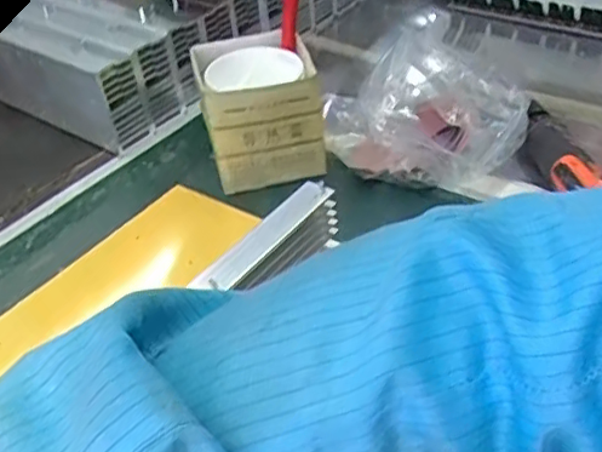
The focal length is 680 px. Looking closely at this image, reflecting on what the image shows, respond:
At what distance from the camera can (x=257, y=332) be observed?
0.21 m

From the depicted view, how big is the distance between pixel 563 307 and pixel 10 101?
0.82 metres

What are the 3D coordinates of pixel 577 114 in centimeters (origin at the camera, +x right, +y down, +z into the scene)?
(29.5, -11.9, 72.6)

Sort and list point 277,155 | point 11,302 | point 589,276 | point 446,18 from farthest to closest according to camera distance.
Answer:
point 446,18
point 277,155
point 11,302
point 589,276

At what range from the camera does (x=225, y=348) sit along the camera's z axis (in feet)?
0.70

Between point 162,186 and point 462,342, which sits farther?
point 162,186

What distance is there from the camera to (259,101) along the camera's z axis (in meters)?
0.62

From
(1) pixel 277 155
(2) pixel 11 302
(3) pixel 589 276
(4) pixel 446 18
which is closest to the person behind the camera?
(3) pixel 589 276

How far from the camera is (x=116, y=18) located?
79.7 cm

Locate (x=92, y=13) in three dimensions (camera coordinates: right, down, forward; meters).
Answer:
(-0.246, -0.250, 0.808)

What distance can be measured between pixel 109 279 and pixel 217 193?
0.14 meters

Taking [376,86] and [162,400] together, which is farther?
[376,86]

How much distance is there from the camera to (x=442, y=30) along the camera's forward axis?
97.0 centimetres

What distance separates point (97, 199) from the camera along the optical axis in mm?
691

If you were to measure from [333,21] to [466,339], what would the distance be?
866 millimetres

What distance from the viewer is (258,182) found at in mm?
666

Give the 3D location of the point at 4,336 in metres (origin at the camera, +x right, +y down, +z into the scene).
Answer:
(-0.235, 0.087, 0.544)

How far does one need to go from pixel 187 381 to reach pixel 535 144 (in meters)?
0.52

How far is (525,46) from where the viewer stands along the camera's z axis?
916 mm

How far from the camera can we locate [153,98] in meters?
0.77

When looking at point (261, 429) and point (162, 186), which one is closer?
point (261, 429)

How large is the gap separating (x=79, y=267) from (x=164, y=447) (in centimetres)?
44.4

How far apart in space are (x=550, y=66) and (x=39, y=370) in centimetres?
84.3
